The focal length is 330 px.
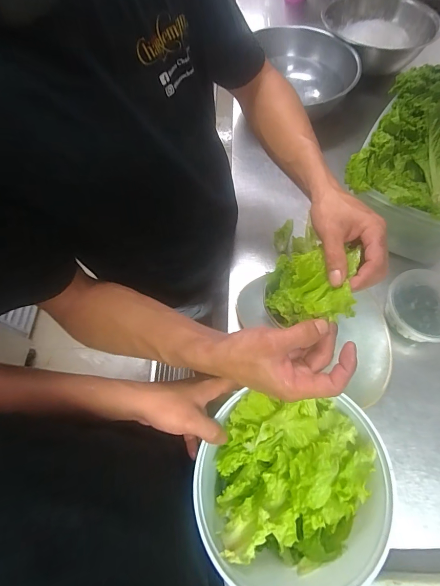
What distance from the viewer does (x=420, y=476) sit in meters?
0.471

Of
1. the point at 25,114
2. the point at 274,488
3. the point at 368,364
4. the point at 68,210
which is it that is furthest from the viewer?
the point at 368,364

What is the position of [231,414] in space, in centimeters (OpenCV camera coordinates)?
(1.8, 14.5, 42.5)

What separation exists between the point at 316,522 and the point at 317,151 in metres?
0.428

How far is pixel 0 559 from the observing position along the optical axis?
0.650 feet

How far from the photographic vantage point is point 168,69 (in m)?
0.370

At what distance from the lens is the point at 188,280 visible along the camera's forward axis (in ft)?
1.890

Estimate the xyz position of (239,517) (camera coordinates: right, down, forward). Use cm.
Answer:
(2.6, 24.7, 40.4)

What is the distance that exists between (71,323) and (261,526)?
0.315 m

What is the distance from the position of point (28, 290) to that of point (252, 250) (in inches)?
15.03

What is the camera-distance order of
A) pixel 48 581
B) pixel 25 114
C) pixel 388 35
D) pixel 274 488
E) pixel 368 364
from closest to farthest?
pixel 48 581 → pixel 25 114 → pixel 274 488 → pixel 368 364 → pixel 388 35

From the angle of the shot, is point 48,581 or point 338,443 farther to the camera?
point 338,443

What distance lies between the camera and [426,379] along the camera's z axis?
521mm

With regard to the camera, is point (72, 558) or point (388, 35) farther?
point (388, 35)

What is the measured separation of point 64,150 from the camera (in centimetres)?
34.1

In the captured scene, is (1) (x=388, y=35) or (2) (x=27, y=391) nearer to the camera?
(2) (x=27, y=391)

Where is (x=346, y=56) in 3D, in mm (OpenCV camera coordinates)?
(307, -575, 722)

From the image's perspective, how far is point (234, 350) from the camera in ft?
1.085

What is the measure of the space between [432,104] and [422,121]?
0.031 metres

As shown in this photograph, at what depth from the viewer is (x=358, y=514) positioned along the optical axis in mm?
425

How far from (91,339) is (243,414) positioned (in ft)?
0.674

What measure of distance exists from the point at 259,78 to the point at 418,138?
324mm

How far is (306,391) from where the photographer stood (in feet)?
1.048
